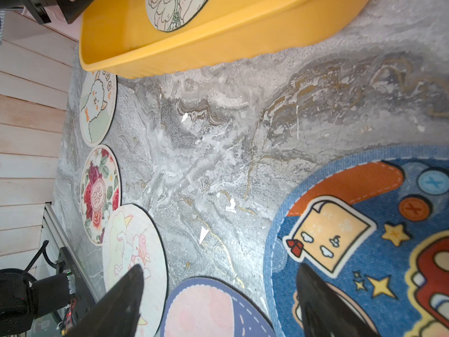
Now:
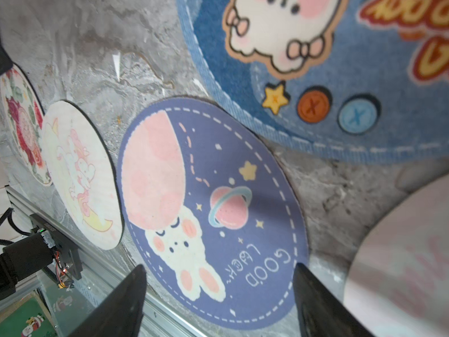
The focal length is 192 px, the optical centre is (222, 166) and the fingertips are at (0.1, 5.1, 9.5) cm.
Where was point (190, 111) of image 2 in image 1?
[252, 315]
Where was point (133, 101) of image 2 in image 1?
[206, 265]
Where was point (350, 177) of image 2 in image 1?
out of view
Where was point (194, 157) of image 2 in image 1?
out of view
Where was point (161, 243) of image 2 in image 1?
out of view
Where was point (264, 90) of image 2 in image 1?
out of view
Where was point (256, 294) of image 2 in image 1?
out of view
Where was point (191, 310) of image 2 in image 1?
out of view
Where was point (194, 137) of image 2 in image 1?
[248, 333]
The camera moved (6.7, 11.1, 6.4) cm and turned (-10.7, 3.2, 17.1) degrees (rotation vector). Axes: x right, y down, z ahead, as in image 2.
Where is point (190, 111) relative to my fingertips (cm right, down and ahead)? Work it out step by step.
In image 1: (252, 315)
Lens distortion: small, but non-square pixels can throw off triangulation
Estimated depth ~ 12.6 cm
Right of the camera ~ -2.1 cm
Down from the camera ~ -3.4 cm
From the fingertips = (right, down, depth) - fingertips = (-2.1, -3.4, 12.6) - (0.1, 5.1, 9.5) = (-2.2, -8.5, 3.1) cm
Between the fingers? no
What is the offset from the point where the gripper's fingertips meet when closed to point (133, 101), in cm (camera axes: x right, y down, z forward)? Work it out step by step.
In image 1: (206, 265)
Lens distortion: small, but non-square pixels can throw off triangulation
Estimated depth ~ 15.5 cm
Right of the camera ~ -7.2 cm
Down from the camera ~ -4.8 cm
From the fingertips = (right, down, depth) - fingertips = (-7.2, -4.8, 15.5) - (0.1, 5.1, 9.5) = (-7.3, -9.9, 6.0) cm
Between the fingers? no
